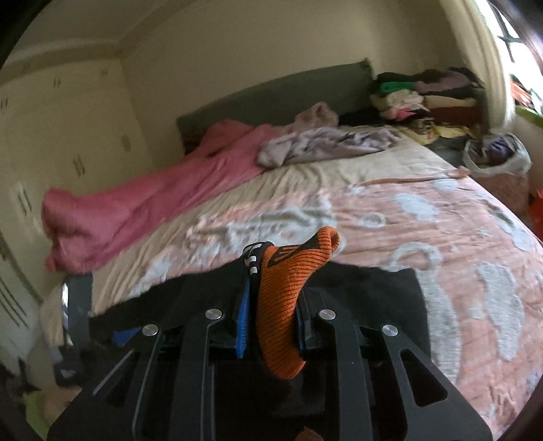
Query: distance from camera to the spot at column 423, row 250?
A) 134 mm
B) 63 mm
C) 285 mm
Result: C
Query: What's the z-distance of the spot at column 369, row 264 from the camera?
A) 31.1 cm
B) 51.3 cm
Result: A
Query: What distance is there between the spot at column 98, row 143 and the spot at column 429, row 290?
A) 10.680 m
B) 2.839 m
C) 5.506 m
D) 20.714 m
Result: B
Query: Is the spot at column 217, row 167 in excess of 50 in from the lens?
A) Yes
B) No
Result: B
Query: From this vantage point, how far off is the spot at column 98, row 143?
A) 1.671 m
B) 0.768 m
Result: A
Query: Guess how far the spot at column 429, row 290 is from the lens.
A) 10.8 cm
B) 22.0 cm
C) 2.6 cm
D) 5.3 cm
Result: B
